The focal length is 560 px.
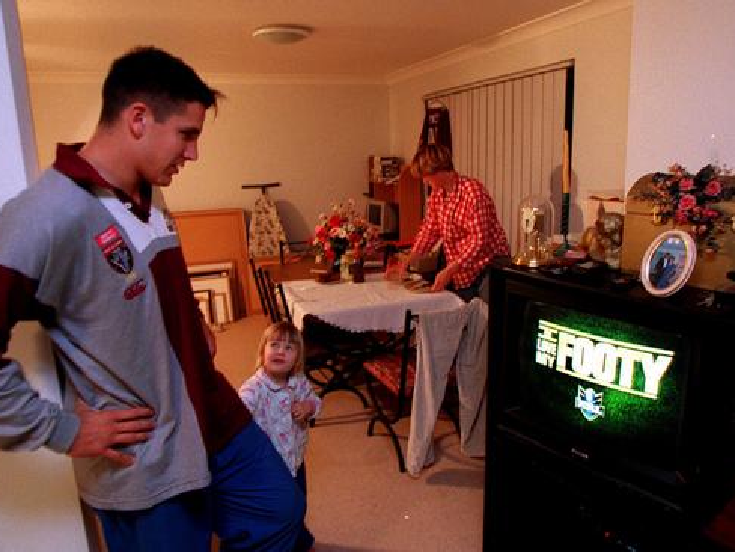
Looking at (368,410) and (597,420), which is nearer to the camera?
(597,420)

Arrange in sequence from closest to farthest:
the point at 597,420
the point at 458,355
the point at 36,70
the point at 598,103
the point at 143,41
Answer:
the point at 597,420 < the point at 458,355 < the point at 598,103 < the point at 143,41 < the point at 36,70

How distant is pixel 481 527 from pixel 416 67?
175 inches

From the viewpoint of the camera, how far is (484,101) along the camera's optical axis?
4.45 metres

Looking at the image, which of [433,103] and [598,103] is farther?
[433,103]

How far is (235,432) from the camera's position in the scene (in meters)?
1.50

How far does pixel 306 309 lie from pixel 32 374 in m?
1.65

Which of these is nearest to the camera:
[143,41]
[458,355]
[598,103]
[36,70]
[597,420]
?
[597,420]

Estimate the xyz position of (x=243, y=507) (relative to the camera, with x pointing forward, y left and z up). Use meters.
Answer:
(1.51, 0.33, -0.62)

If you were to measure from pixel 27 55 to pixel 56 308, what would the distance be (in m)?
4.32

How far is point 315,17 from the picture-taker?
3.36m

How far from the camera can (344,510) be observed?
2.56 metres

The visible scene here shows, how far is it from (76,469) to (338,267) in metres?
2.32

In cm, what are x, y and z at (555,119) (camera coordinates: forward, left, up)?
(369, -127, 105)

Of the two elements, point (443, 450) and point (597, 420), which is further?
point (443, 450)

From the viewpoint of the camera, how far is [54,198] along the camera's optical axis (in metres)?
1.06

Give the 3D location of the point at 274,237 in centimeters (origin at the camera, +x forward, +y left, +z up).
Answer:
(603, 99, 41)

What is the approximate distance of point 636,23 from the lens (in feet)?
6.65

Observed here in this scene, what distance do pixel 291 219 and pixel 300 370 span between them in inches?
166

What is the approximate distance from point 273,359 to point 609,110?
97.9 inches

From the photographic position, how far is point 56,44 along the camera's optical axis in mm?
4058

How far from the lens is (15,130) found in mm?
1311

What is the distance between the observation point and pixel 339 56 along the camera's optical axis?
486cm
